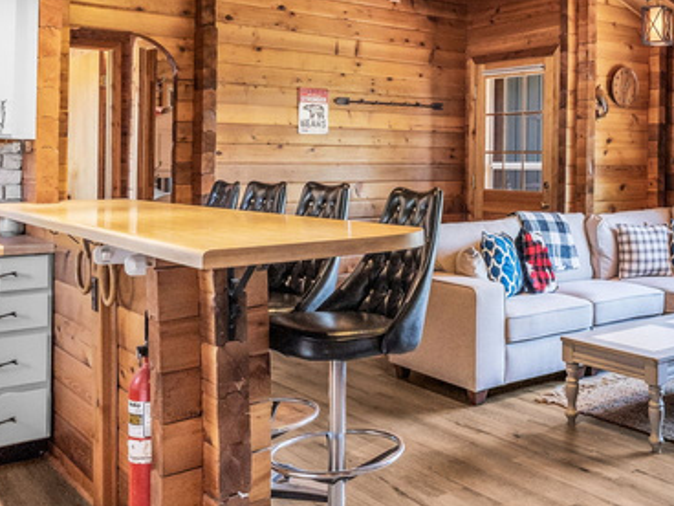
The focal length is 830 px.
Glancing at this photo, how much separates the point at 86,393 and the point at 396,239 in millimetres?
1608

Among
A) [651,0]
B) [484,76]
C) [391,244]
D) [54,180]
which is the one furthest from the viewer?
[484,76]

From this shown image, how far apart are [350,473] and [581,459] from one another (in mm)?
1223

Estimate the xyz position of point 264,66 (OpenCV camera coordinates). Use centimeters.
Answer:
(-47, -135, 621)

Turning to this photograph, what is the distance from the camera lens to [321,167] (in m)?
6.49

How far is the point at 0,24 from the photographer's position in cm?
406

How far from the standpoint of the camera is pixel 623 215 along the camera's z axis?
556 cm

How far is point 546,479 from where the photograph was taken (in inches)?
124

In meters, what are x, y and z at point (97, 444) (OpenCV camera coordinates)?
(-0.70, 0.59, 3.04)

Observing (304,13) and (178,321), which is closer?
(178,321)

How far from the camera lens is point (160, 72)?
633cm

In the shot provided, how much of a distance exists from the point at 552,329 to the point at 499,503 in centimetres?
159

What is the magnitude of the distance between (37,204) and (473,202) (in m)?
3.96

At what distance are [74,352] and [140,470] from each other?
33.7 inches

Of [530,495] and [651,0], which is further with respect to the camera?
[651,0]

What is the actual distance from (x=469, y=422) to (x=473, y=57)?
4.01 metres

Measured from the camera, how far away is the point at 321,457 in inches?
142

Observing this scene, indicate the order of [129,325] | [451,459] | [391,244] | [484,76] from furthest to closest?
1. [484,76]
2. [451,459]
3. [129,325]
4. [391,244]

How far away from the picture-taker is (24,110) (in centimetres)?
418

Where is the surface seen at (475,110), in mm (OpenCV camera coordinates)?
(1195, -1223, 7058)

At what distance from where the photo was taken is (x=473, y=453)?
3477 millimetres

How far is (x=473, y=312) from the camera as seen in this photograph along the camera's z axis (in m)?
4.10

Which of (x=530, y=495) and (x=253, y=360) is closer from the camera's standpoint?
(x=253, y=360)
